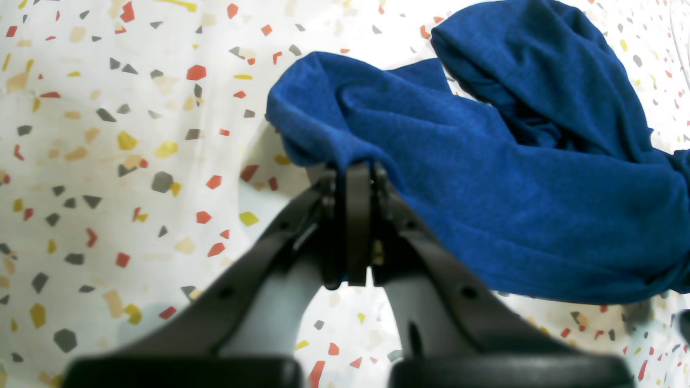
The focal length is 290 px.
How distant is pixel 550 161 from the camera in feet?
0.719

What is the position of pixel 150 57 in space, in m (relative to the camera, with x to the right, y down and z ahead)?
(-0.140, -0.098, 0.204)

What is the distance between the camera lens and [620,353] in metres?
0.250

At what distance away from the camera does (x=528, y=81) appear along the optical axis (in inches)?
9.01

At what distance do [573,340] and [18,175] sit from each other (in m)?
0.423

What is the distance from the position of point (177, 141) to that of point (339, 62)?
0.403ft

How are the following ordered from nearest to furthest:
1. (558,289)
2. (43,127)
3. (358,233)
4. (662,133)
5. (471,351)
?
(471,351), (358,233), (43,127), (558,289), (662,133)

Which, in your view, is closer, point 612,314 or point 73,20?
point 73,20

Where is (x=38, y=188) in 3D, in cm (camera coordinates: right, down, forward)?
(-19.8, -0.5, 18.2)

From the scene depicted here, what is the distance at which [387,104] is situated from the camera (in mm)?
196

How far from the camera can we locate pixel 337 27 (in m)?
0.233

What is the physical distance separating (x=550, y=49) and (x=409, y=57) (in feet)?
0.361

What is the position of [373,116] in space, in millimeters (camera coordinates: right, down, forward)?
(15, -52, 189)

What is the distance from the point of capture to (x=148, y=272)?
18.9 centimetres

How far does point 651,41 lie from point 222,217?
46.5 centimetres

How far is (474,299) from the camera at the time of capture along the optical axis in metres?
0.061

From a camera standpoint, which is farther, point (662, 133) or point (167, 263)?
point (662, 133)

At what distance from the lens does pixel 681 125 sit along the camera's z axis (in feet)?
1.010

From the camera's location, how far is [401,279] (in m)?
0.086

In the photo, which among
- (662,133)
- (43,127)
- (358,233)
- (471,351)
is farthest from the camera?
(662,133)

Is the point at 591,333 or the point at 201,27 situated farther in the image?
the point at 591,333

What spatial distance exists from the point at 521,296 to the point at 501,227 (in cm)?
6.6
